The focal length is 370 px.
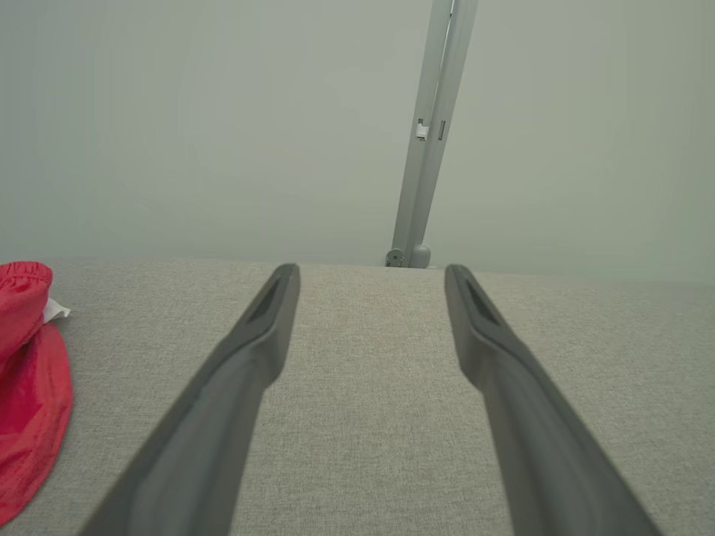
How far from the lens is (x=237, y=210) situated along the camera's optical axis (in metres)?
0.691

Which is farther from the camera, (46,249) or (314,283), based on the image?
(46,249)

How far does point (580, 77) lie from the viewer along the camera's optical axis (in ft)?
2.048

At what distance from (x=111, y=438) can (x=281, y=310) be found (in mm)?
216

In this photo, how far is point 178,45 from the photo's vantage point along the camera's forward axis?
0.541 metres

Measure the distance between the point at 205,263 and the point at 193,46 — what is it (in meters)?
0.365

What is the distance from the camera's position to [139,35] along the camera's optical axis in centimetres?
52.9

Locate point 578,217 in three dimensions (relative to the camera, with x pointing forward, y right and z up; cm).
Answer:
(77.4, 47.7, 11.1)

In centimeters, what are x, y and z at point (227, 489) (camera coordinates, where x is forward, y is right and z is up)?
(6.4, -2.2, -3.8)

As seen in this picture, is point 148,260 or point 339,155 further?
point 339,155

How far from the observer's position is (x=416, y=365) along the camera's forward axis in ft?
0.995

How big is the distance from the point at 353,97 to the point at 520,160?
0.346m

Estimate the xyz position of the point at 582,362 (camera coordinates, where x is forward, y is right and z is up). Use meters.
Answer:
(0.330, 0.206, -0.086)

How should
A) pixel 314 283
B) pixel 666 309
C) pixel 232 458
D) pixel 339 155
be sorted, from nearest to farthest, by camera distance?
pixel 232 458 → pixel 314 283 → pixel 666 309 → pixel 339 155

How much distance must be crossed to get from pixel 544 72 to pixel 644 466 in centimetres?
62.0

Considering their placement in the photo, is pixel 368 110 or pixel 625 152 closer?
pixel 368 110

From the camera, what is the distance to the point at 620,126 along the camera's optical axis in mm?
677

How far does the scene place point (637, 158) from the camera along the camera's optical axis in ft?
2.344

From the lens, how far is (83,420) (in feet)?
0.768

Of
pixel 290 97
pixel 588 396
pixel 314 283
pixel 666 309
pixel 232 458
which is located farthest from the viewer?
pixel 290 97

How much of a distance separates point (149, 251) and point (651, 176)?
3.403ft

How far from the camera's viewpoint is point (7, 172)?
0.612 m

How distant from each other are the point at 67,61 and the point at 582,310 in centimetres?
80.5
